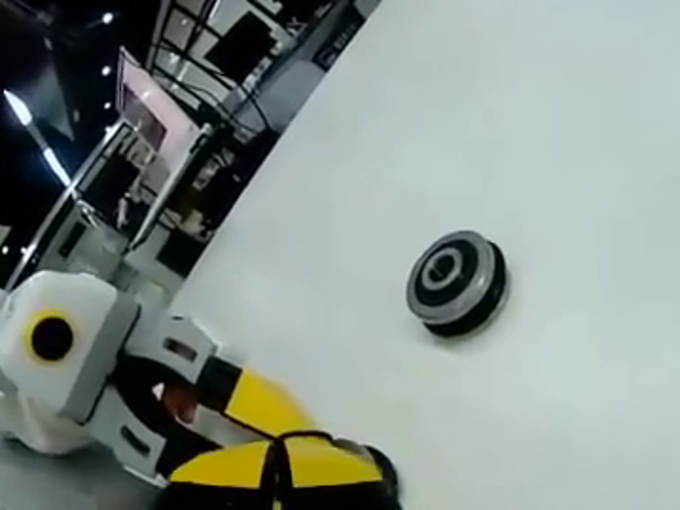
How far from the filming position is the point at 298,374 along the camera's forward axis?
225mm

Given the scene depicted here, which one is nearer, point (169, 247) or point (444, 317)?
point (444, 317)

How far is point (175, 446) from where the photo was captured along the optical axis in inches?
5.98

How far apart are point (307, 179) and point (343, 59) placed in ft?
1.312

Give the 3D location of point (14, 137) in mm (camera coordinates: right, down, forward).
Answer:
(-3390, -1291, 3080)

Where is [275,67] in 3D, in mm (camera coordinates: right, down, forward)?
(-358, -1152, 2247)

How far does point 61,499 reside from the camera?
20.2 cm

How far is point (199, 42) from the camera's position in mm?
4285

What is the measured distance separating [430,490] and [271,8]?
4.531 metres

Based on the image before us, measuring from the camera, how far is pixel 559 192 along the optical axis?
0.155 meters

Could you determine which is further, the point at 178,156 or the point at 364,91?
the point at 178,156

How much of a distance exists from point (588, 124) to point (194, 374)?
0.217 metres

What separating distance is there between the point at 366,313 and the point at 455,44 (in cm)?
28.0

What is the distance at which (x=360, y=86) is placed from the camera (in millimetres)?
498

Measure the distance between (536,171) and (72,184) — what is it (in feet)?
18.485

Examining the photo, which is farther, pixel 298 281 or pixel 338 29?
pixel 338 29

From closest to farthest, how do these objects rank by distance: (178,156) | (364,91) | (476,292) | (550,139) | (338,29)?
(476,292)
(550,139)
(364,91)
(178,156)
(338,29)

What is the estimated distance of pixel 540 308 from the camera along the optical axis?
13.4cm

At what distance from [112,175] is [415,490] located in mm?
4021

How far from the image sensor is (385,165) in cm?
30.3

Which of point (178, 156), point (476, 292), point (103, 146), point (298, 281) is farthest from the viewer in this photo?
point (103, 146)

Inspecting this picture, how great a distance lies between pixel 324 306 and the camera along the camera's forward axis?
24.9 centimetres

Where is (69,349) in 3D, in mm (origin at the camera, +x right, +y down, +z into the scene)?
(-128, 47, 156)
